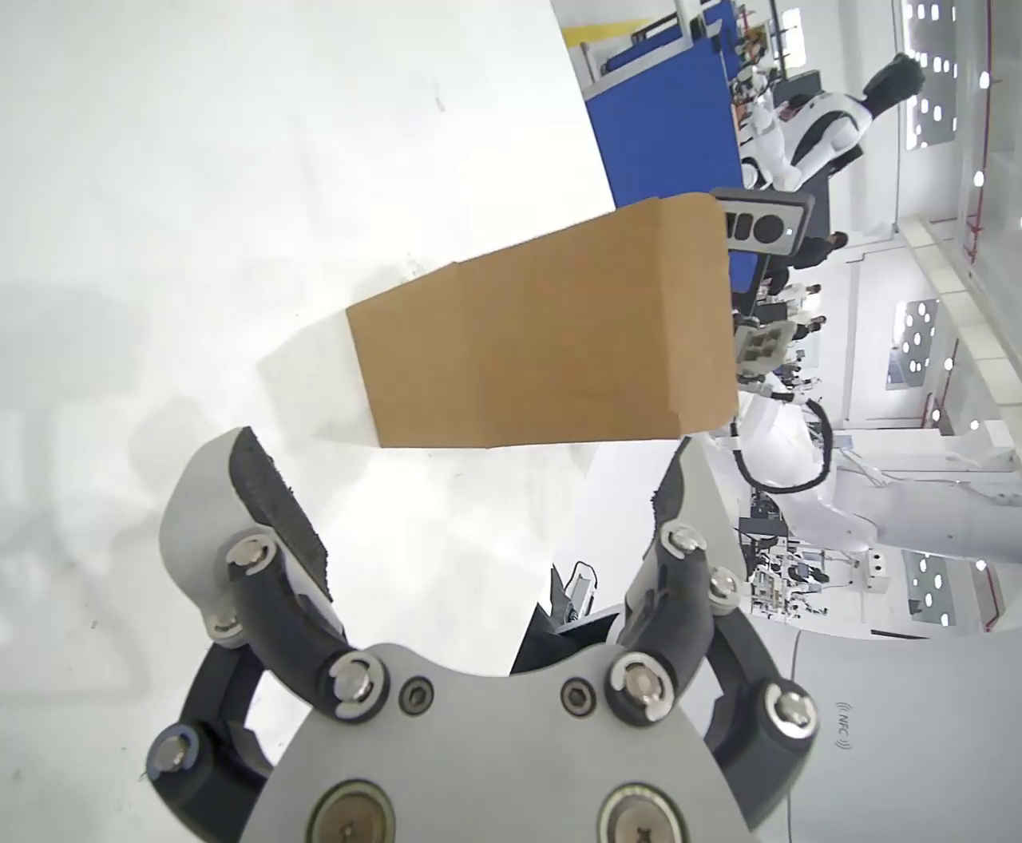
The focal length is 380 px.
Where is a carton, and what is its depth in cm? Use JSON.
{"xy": [550, 342], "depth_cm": 14.1}
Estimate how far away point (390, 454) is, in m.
0.229
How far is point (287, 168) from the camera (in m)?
0.183
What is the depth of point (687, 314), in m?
0.121
